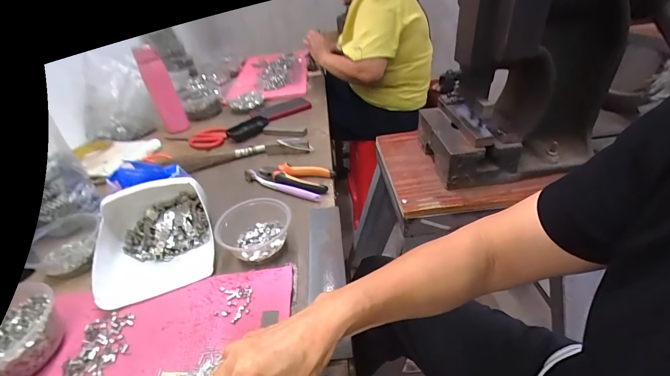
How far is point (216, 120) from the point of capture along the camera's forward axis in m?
0.93

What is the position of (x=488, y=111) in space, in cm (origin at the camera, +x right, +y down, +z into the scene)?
(27.0, -13.4, 55.3)

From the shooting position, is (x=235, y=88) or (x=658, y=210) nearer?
(x=658, y=210)

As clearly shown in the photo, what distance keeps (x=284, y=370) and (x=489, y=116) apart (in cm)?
51.9

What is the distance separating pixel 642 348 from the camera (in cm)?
20.3

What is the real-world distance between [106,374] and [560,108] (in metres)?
0.76

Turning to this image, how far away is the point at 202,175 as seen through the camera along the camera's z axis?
66.3 centimetres

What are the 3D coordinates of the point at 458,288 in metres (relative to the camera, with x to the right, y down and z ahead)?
(0.132, 0.108, 0.336)

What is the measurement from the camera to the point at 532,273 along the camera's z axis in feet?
1.07

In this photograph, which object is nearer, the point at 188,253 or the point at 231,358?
the point at 231,358

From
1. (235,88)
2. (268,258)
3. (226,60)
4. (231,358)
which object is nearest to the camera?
(231,358)

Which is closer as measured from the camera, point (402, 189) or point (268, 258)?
point (268, 258)

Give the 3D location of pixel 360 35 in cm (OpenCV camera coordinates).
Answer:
(8.1, -48.2, 99.3)

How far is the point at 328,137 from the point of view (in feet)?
2.44

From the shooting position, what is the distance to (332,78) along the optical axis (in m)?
1.10

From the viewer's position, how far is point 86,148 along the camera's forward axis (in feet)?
2.48

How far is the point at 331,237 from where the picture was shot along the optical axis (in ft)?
1.54

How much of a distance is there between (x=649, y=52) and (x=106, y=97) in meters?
1.76

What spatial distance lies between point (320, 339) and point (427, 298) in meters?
0.12

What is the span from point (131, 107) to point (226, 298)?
2.316 feet

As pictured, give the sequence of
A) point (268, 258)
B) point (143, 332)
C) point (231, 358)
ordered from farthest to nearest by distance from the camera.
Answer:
point (268, 258)
point (143, 332)
point (231, 358)

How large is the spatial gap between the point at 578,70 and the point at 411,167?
322 mm

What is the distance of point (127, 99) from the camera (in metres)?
0.83
